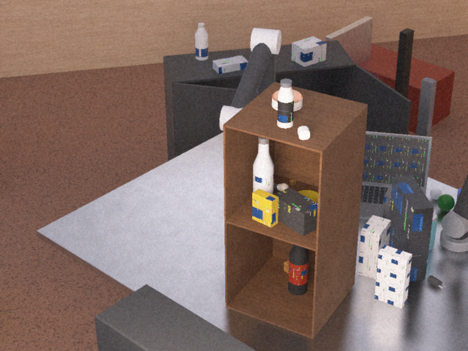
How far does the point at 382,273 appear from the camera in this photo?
293.6cm

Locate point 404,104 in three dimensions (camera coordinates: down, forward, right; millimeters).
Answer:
(-310, 4279, 747)

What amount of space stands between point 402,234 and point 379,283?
190 mm

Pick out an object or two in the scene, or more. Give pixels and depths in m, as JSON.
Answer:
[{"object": "box", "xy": [393, 276], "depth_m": 2.916}]

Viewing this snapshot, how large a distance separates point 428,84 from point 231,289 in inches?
72.89

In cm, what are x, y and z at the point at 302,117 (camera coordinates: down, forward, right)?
(-15.9, 266.8, 18.7)

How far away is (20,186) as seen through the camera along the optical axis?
528.6cm

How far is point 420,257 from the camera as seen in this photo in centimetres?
302.3

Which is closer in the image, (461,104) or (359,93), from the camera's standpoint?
(359,93)

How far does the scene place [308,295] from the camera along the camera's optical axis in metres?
3.002

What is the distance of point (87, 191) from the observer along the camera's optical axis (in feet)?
17.186

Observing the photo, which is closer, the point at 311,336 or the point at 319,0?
the point at 311,336

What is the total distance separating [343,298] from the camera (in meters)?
2.995

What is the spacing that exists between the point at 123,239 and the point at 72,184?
209.2 cm

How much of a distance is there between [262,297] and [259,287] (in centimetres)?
5.5

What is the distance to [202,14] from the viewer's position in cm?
650.0

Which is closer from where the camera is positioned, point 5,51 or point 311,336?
point 311,336

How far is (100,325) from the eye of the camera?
211.7 centimetres
